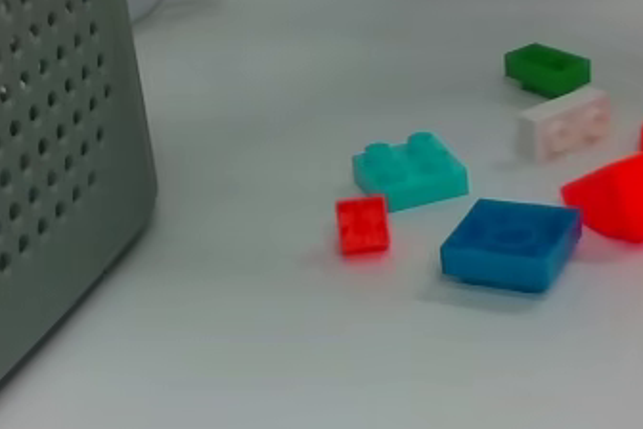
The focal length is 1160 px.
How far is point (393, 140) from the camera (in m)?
0.439
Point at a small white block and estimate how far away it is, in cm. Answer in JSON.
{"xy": [569, 123], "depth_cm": 40.1}
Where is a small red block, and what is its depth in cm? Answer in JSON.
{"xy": [362, 215], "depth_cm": 36.5}
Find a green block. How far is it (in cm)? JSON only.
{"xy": [548, 71], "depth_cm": 44.0}
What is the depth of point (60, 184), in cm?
34.2
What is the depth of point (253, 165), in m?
0.441
